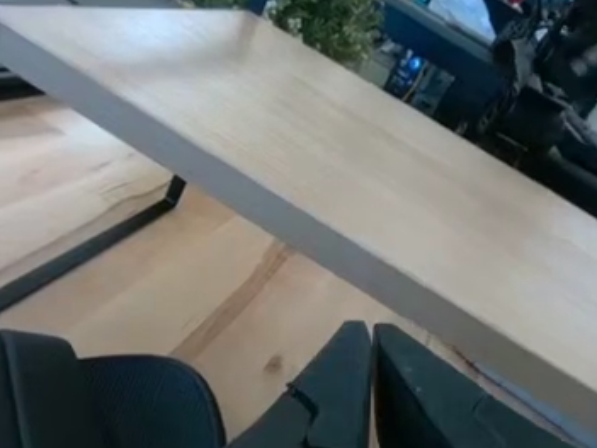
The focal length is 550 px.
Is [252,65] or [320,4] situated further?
[320,4]

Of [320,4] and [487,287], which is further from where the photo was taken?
[320,4]

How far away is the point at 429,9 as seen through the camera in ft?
4.023

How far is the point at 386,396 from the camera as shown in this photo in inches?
3.32

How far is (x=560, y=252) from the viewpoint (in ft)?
0.783

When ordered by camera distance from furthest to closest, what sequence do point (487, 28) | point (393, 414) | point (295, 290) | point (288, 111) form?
point (487, 28)
point (295, 290)
point (288, 111)
point (393, 414)

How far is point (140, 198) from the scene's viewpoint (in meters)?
0.462

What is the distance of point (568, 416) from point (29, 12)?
22.5 cm

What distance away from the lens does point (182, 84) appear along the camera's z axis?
20.8cm

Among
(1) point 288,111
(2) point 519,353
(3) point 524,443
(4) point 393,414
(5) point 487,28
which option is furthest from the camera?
(5) point 487,28

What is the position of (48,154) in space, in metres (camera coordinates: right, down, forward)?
(-0.209, -0.058, 0.472)

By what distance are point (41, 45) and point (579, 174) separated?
1022mm

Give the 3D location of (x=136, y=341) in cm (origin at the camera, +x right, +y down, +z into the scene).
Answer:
(-9.5, 6.9, 32.6)

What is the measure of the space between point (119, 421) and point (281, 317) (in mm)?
174

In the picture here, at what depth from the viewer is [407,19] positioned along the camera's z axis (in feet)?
3.749

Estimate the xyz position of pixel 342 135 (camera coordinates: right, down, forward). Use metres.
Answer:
(0.019, -0.038, 0.238)

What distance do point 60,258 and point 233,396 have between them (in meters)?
0.155

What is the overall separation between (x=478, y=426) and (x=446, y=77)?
116.0cm

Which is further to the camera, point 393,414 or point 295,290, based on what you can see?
point 295,290

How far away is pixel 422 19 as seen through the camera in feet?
3.698

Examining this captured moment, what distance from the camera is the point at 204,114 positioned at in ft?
0.633

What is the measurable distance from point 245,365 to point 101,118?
198 mm

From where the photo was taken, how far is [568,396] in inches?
6.06
